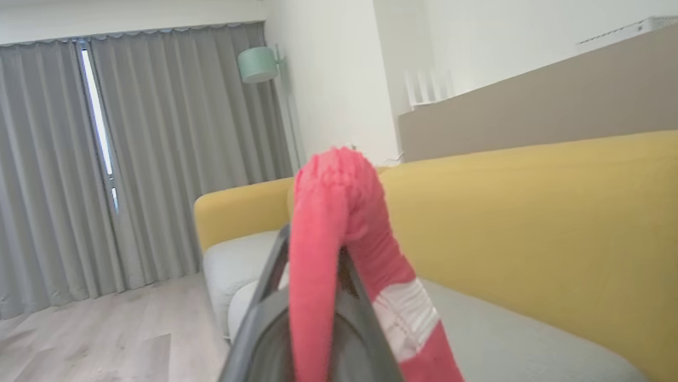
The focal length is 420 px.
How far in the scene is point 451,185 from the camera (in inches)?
46.21

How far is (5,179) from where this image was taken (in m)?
2.880

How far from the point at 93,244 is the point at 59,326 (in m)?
0.781

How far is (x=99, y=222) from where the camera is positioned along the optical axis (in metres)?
3.120

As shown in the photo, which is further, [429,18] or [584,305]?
[429,18]

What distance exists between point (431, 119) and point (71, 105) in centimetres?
282.0

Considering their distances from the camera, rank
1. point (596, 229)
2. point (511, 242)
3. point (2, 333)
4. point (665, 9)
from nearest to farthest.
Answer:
point (596, 229), point (511, 242), point (665, 9), point (2, 333)

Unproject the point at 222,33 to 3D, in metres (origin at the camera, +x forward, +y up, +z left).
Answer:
(3.522, 1.349, 1.000)

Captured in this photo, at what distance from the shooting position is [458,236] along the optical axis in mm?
1139

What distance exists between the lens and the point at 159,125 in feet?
10.834

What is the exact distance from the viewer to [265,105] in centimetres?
363.9

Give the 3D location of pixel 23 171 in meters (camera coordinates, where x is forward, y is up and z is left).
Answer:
(2.929, 0.151, 2.378)

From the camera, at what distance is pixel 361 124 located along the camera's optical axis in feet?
7.366

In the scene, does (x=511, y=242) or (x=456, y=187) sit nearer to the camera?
(x=511, y=242)

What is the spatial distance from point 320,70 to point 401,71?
0.841 metres

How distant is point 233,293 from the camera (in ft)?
5.105

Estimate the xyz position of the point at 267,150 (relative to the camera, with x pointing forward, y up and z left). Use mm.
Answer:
(3630, 358, 631)

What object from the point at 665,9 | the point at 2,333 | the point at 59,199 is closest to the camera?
the point at 665,9

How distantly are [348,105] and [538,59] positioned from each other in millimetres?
1070

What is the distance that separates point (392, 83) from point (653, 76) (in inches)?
44.06

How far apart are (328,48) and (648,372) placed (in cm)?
217.5

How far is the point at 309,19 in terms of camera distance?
265.2 centimetres

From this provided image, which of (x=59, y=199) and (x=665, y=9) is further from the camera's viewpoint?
(x=59, y=199)
